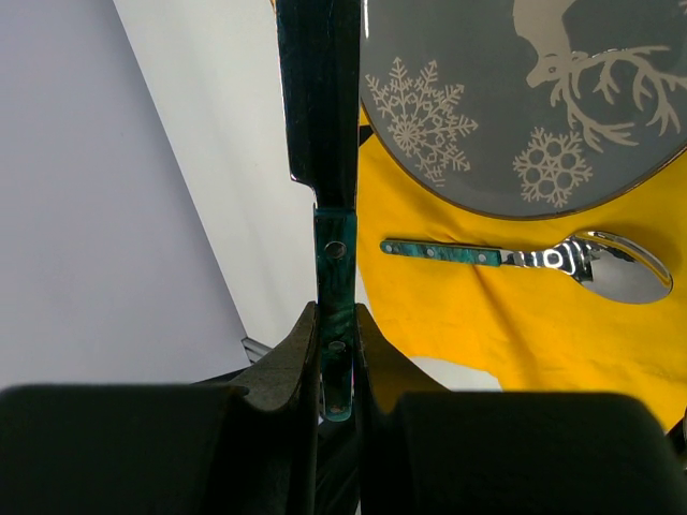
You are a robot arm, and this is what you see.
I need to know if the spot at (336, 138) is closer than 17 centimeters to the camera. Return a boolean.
true
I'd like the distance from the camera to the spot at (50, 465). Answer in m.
~0.030 meters
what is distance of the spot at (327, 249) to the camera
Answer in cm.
~11.9 centimeters
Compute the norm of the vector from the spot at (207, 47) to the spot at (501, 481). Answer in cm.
~50.9 centimeters
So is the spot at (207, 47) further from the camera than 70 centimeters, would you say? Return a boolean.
false
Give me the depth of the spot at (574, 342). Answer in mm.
~272 millimeters
